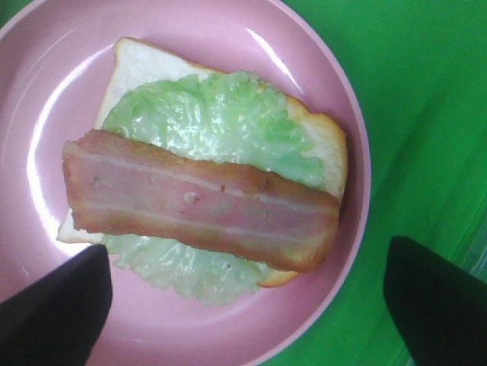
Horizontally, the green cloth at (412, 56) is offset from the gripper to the right.
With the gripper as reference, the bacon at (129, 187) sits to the left.
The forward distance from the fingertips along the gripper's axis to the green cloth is 127 mm.
